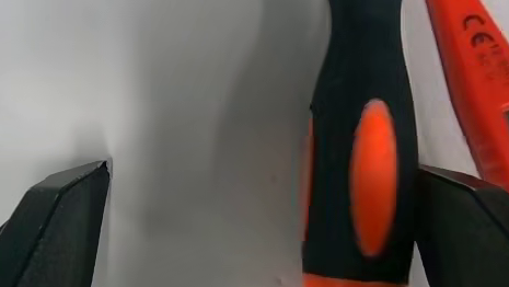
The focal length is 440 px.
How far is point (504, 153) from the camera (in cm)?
9.8
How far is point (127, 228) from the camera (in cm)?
10.2
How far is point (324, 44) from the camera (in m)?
0.108
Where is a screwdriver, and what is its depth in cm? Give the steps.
Location: (363, 145)
Opposite edges: (311, 105), (412, 111)
Span in pixels = √((412 − 311)² + (111 − 105)²) = 101 px
Real span ≈ 2.2 cm
Distance from the camera = focal length × real span ÷ span in pixels = 440 × 2.2 ÷ 101 = 9.6 cm
